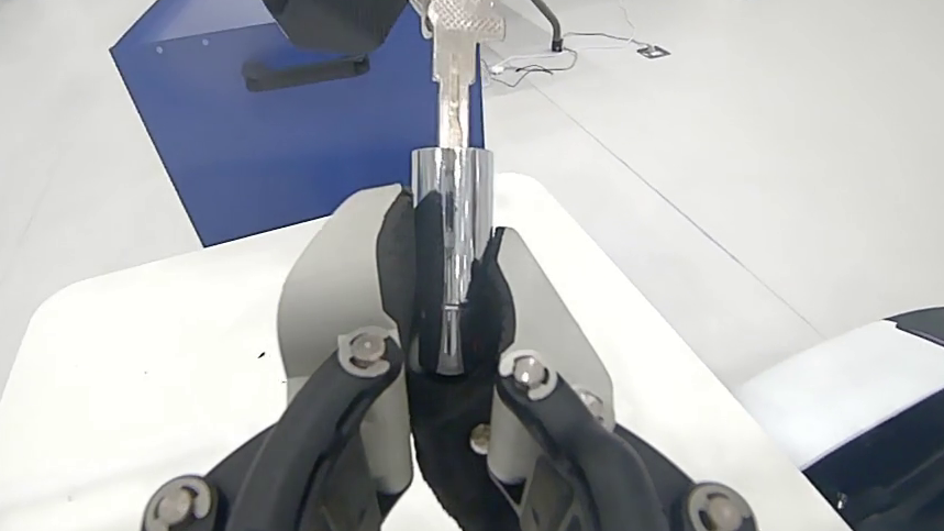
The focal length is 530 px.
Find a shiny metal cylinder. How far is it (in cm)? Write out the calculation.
Location: (458, 175)
Edge pixels: (452, 149), (457, 373)
Size in pixels = √((457 − 452)² + (373 − 149)²) = 224 px
Actual size ≈ 4.8 cm
Depth = focal length × actual size / size in pixels = 530 × 4.8 / 224 = 11.4 cm
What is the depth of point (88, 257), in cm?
161.9
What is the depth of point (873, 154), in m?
1.791
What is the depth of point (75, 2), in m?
4.112
